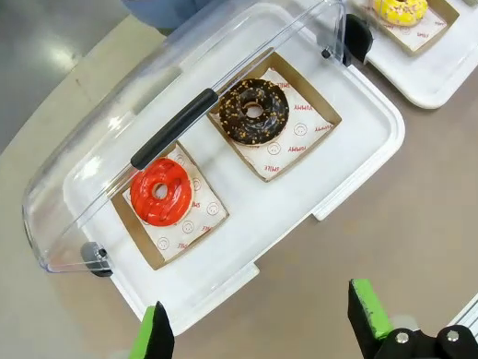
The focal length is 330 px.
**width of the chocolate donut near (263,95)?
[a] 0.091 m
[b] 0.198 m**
[a]

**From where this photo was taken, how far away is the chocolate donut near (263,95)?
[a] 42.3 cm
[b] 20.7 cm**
[a]

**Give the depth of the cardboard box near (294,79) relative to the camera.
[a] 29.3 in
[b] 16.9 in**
[b]

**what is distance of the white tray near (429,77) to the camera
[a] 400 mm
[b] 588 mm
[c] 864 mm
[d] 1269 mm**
[a]

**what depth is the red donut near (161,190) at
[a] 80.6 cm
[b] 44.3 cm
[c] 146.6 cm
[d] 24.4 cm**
[b]

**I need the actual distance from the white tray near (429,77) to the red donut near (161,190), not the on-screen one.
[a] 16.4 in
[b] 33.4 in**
[a]

